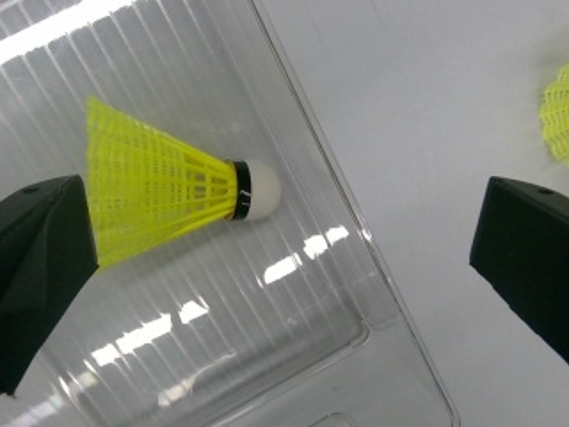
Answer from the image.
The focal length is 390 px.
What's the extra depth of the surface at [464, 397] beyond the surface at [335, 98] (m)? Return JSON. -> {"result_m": 0.049}
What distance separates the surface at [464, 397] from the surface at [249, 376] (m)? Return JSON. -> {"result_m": 0.133}
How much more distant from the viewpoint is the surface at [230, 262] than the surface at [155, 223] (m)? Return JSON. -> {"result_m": 0.054}
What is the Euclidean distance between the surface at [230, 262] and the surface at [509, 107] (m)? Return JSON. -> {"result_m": 0.166}
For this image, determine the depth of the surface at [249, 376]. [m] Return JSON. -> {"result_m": 0.202}
